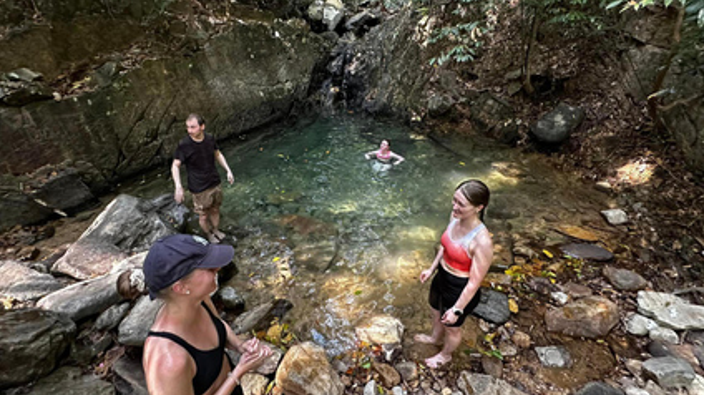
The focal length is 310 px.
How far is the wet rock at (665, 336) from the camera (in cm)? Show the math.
Endpoints: (648, 332), (679, 339)
Actual size ~ 33.4 cm
Size in the image = sqrt((679 - 648)**2 + (339 - 332)**2) = 32 px
Depth = focal length * actual size / size in the image = 310 * 33.4 / 32 = 323.6 cm
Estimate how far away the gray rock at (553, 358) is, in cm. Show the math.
Endpoints: (537, 356), (570, 356)
Actual size ~ 34.0 cm
Size in the image = 570 - 537 = 33 px
Depth = focal length * actual size / size in the image = 310 * 34.0 / 33 = 319.4 cm
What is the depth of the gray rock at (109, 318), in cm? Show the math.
Endpoints: (96, 330), (130, 302)
Actual size ~ 45.8 cm
Size in the image = sqrt((130 - 96)**2 + (330 - 302)**2) = 44 px
Depth = focal length * actual size / size in the image = 310 * 45.8 / 44 = 322.7 cm
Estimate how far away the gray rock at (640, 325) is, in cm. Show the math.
Endpoints: (627, 314), (657, 326)
Actual size ~ 35.6 cm
Size in the image = sqrt((657 - 627)**2 + (326 - 314)**2) = 32 px
Depth = focal length * actual size / size in the image = 310 * 35.6 / 32 = 344.9 cm
